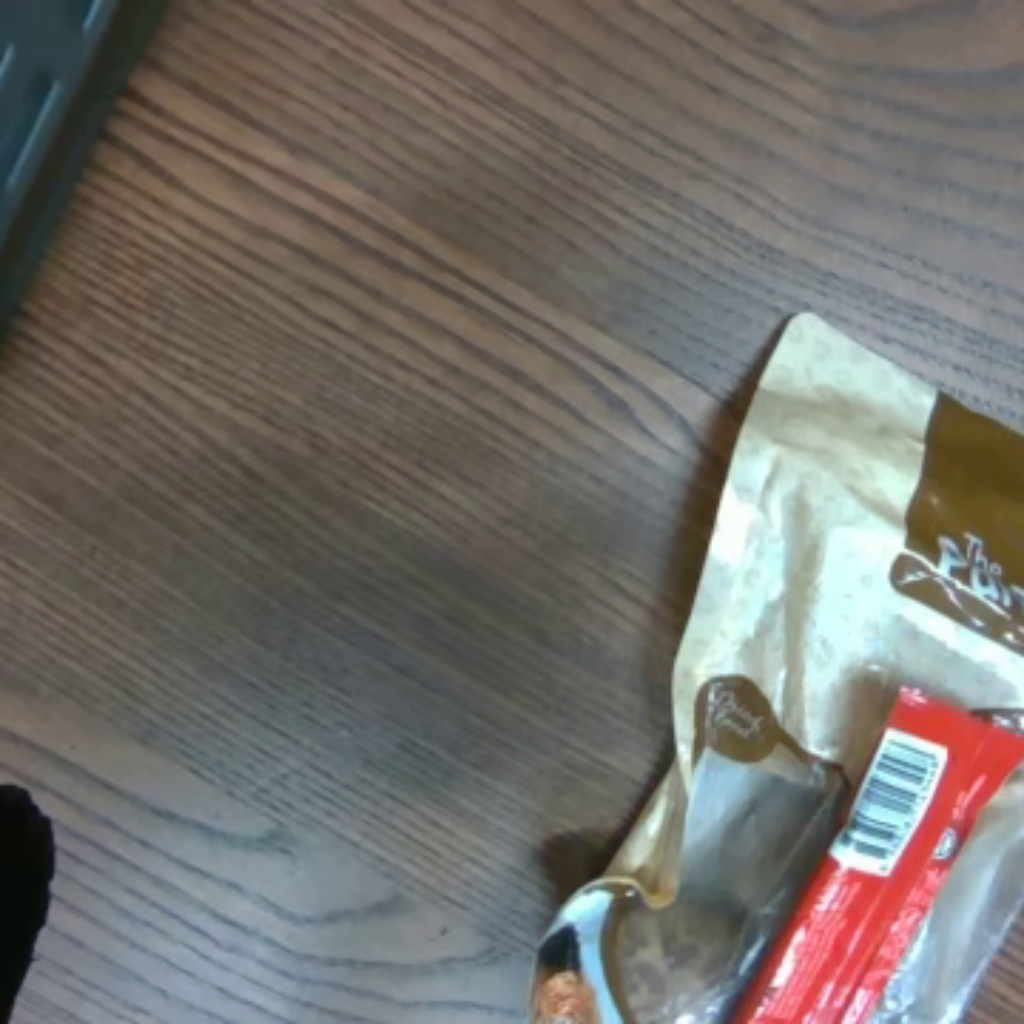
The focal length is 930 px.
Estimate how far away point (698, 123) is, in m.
0.238
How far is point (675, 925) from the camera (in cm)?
23.7
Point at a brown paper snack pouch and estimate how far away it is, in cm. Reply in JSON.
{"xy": [931, 564], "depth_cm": 21.2}
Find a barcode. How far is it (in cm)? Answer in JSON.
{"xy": [908, 763], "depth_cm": 20.3}
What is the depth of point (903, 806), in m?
0.204
